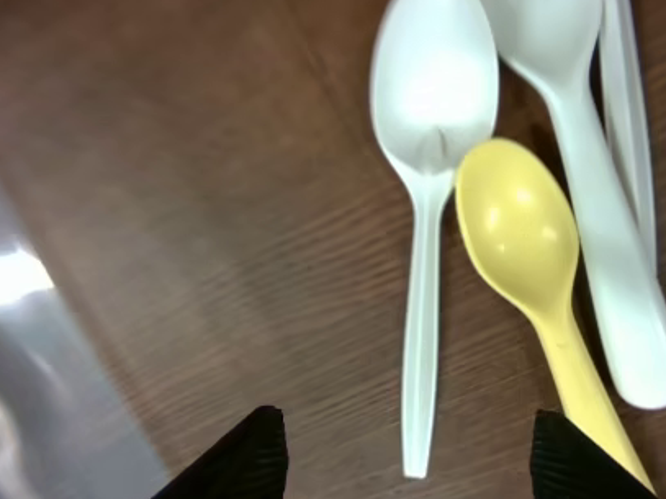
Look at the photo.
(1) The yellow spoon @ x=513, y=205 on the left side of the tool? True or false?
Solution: False
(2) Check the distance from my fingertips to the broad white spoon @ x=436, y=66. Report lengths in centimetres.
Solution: Around 10.1 cm, I'd say.
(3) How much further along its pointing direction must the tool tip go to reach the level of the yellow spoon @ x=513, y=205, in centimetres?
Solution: 7.4 cm along the approach axis.
